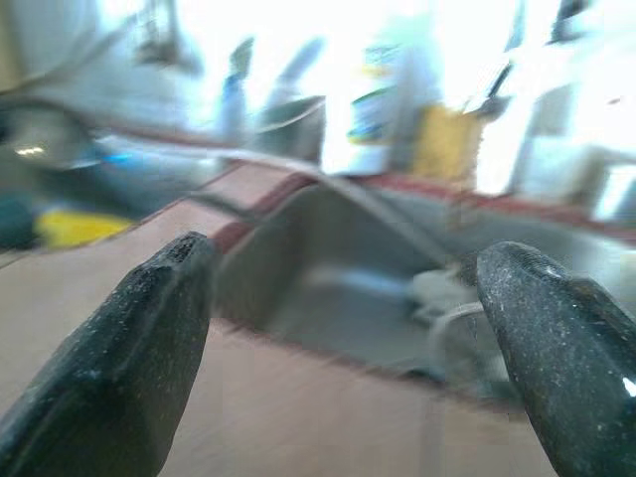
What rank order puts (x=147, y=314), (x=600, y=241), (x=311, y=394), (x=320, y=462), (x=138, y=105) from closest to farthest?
(x=147, y=314)
(x=320, y=462)
(x=311, y=394)
(x=600, y=241)
(x=138, y=105)

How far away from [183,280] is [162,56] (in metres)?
0.619

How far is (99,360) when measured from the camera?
0.056 meters

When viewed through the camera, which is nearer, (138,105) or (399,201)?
(399,201)

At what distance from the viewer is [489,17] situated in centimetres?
41.1

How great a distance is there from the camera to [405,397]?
0.652ft

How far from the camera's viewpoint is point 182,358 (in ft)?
0.248

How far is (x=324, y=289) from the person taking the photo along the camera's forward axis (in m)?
0.536

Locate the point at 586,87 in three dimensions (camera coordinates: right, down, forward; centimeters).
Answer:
(27.0, -14.3, 39.6)

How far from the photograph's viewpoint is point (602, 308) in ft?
0.219

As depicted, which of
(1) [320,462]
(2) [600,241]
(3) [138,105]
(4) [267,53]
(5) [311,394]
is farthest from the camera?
(3) [138,105]

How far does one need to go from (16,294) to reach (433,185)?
437 millimetres

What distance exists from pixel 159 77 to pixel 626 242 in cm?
66.4

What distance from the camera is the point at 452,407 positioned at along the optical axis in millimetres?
196

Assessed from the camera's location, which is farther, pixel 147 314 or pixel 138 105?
pixel 138 105

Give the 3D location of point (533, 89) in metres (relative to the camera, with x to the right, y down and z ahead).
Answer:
(0.233, -0.152, 0.427)

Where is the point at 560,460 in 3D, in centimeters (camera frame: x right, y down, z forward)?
(4.3, 4.1, 7.0)

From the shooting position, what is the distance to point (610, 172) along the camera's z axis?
1.444 ft

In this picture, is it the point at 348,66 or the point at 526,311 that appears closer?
the point at 526,311

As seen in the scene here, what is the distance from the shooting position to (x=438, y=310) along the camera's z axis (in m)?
0.493

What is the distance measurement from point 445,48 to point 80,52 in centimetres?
57.2

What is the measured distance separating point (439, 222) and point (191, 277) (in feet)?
1.481

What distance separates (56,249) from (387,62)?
0.371 m
